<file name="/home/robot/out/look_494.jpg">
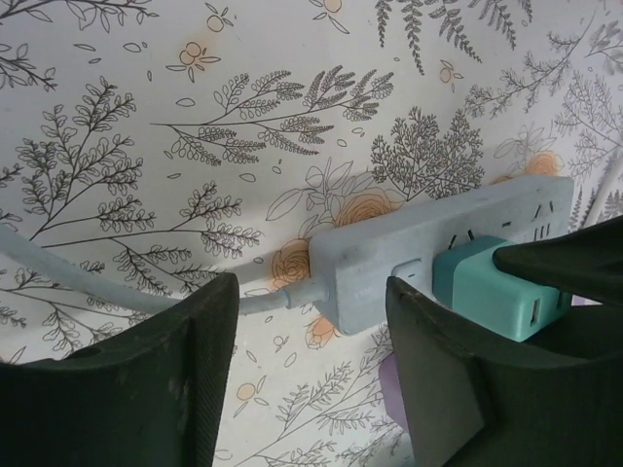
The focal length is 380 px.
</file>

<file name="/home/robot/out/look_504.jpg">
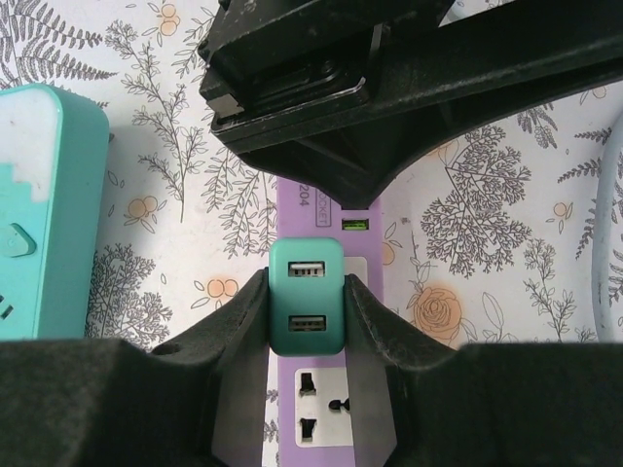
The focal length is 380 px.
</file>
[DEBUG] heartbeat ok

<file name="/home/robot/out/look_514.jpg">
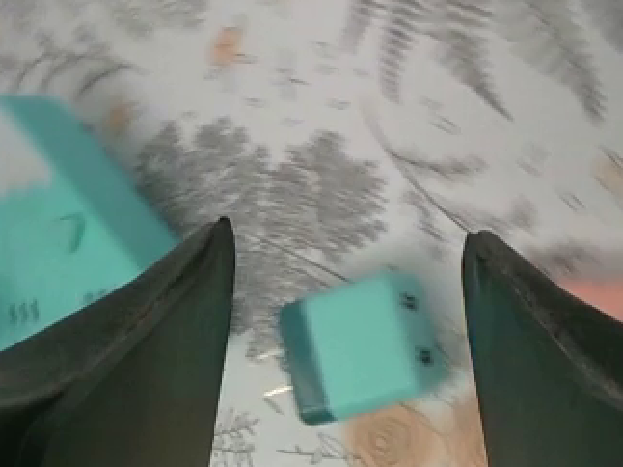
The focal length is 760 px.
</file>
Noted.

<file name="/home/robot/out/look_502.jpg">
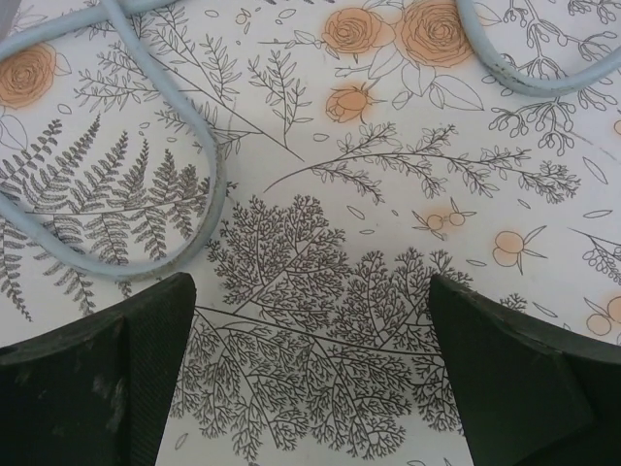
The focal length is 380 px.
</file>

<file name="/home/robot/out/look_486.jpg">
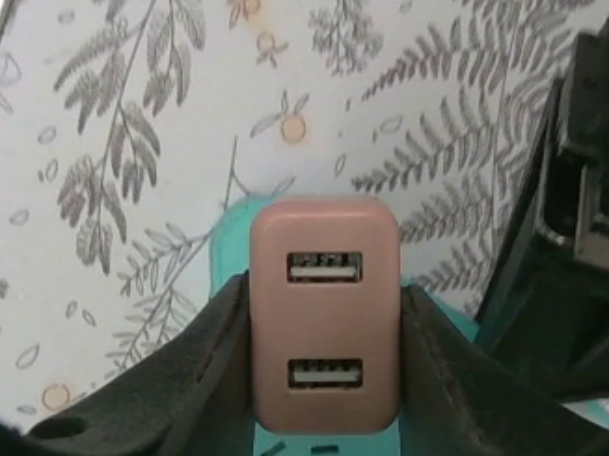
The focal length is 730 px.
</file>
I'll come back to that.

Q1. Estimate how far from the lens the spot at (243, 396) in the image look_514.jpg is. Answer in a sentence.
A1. It's roughly 0.298 metres from the lens.

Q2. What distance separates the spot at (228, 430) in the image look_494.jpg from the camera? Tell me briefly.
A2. 0.182 metres from the camera.

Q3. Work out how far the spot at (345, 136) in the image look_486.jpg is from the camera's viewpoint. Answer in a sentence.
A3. The spot at (345, 136) in the image look_486.jpg sits about 0.237 metres away.

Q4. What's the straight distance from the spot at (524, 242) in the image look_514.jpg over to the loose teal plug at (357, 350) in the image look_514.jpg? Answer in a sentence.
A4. They're about 0.064 metres apart.

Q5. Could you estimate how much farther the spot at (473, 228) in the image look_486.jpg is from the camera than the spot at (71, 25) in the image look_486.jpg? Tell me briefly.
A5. Just about 0.036 metres.

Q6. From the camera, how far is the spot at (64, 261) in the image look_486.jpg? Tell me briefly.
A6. Somewhere near 0.217 metres.

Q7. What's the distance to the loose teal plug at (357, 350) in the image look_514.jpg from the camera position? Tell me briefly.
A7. Somewhere near 0.246 metres.

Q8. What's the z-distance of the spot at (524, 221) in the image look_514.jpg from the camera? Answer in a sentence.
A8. It's roughly 0.248 metres from the lens.

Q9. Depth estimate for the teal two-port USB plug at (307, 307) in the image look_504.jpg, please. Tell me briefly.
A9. Depth: 0.127 metres.

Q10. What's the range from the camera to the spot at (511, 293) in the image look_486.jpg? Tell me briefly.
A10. Estimated at 0.154 metres.

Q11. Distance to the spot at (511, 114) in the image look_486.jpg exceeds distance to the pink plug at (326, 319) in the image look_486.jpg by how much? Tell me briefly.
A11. Roughly 0.125 metres farther from the camera.

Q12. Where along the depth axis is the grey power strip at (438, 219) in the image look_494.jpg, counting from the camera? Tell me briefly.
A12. Estimated at 0.180 metres.

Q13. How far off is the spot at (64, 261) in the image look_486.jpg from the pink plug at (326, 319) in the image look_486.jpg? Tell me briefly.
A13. Best guess: 0.116 metres.

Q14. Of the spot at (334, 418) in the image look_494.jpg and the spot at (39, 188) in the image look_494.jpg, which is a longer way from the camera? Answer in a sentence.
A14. The spot at (334, 418) in the image look_494.jpg lies farther out.

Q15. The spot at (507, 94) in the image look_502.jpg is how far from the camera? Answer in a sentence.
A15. That's 0.169 metres.

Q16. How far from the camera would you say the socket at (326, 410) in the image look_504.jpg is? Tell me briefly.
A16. Roughly 0.169 metres.

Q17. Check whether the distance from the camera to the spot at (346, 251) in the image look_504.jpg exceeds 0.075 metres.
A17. yep

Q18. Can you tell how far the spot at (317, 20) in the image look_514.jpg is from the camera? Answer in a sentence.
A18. I'd say 0.291 metres.

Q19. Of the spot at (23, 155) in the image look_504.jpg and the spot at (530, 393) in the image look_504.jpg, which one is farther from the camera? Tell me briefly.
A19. Looks like the spot at (23, 155) in the image look_504.jpg.

